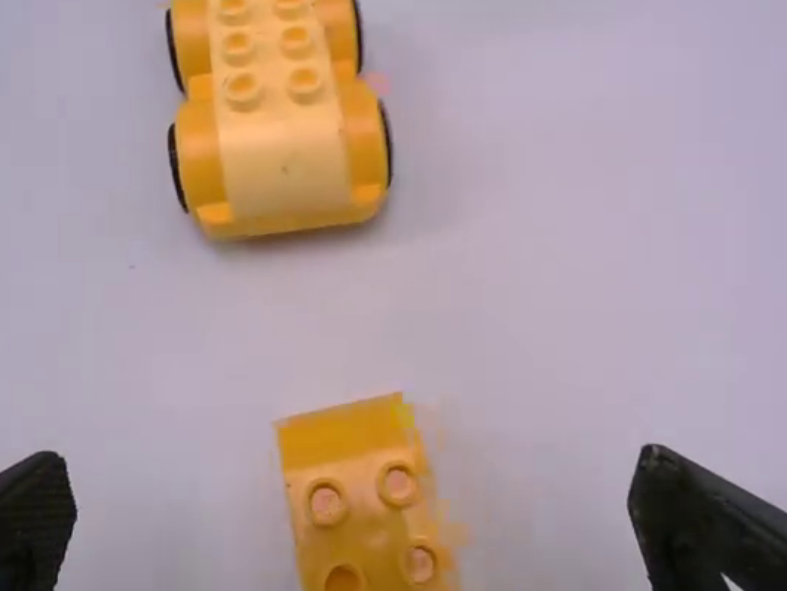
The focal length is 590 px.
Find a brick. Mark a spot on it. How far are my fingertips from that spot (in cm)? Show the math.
Where the fingertips would meet: at (349, 481), depth ≈ 9.5 cm
Brick: at (370, 505), depth ≈ 11.6 cm
Forward = object depth - fingertip depth = 11.6 - 9.5 = 2.1 cm
Right of the fingertips ≈ 0.4 cm
Down from the fingertips ≈ 1.2 cm
Distance = √(forward² + right² + down²) = √(2.1² + 0.4² + 1.2²) = 2.5 cm
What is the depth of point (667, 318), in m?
0.165
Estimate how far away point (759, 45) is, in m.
0.216
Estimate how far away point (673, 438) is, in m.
0.149
